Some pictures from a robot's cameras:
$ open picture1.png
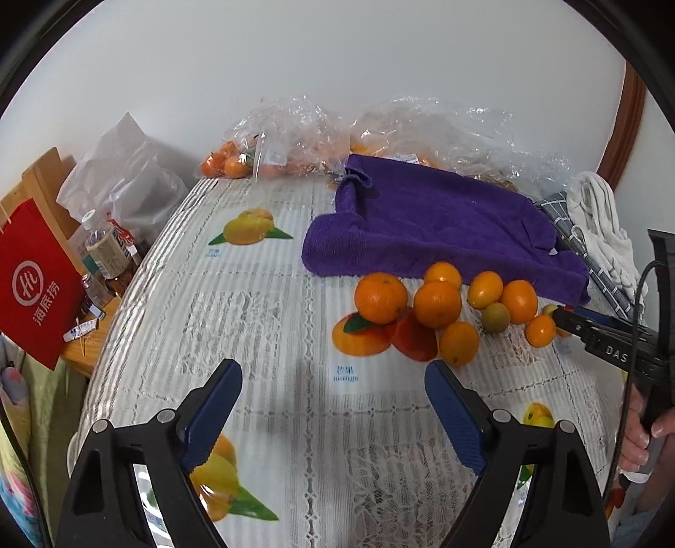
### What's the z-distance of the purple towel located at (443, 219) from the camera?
Approximately 301 mm.

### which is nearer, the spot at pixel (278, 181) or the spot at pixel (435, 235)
The spot at pixel (435, 235).

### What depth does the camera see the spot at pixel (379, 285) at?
Approximately 187 mm.

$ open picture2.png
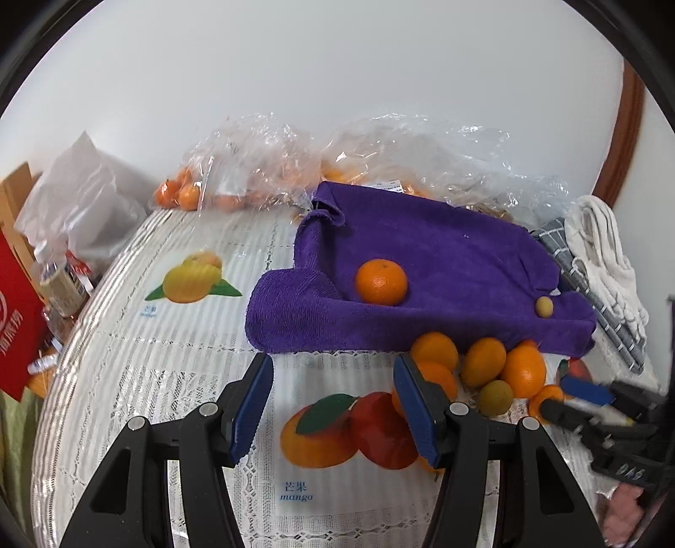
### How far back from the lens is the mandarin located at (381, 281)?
Approximately 189 mm.

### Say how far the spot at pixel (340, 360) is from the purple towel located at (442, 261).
Approximately 170 mm.

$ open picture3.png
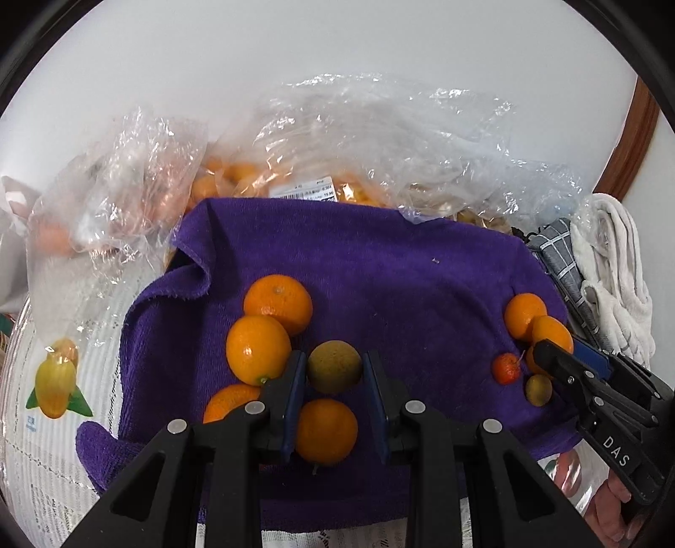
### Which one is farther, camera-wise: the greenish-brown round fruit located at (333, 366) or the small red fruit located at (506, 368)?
The small red fruit.

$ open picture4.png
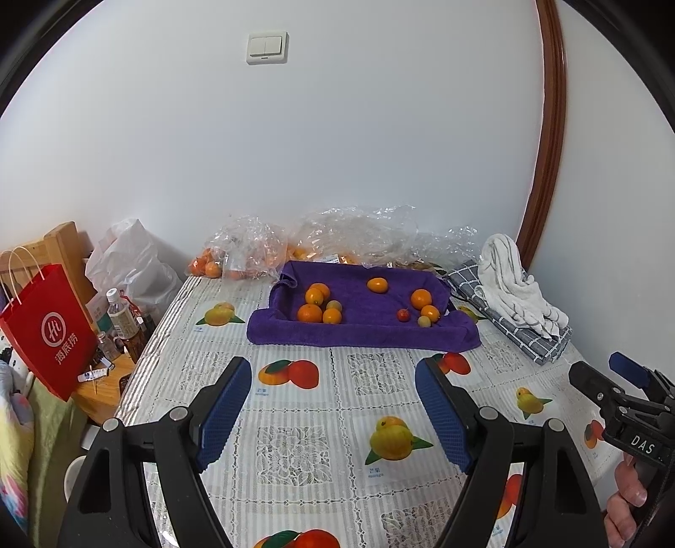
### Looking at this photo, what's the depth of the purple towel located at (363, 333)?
Approximately 389 mm.

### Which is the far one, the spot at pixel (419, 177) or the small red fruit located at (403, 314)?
The spot at pixel (419, 177).

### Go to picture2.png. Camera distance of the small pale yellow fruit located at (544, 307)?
Approximately 217 mm.

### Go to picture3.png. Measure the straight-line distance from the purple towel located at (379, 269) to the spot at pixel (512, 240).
Approximately 162 mm.

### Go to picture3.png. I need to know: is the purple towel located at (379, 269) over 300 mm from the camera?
No.

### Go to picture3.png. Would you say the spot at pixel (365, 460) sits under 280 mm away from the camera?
Yes.

